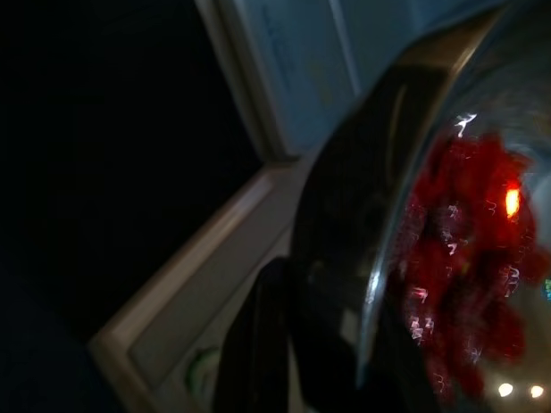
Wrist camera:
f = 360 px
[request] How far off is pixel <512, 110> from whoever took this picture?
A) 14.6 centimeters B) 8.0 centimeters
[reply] A
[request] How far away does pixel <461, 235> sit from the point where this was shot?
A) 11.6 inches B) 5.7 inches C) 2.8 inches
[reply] B
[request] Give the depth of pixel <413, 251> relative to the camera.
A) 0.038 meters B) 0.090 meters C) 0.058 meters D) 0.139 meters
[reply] D
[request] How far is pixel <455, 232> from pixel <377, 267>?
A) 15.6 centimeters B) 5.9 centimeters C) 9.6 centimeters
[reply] C
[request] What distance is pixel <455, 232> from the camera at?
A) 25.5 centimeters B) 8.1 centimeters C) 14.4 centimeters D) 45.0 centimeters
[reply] C
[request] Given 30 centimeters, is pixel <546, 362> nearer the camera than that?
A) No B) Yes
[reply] B
